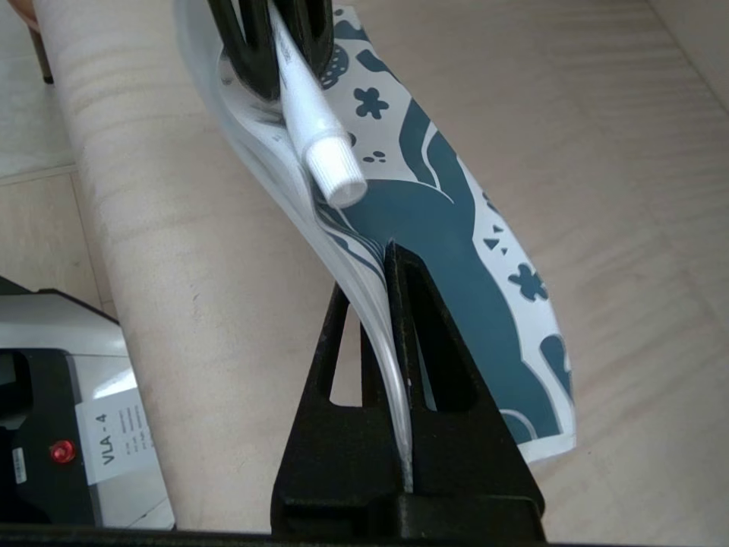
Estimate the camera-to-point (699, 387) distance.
roughly 0.215 meters
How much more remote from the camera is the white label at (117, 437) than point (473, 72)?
roughly 0.357 meters
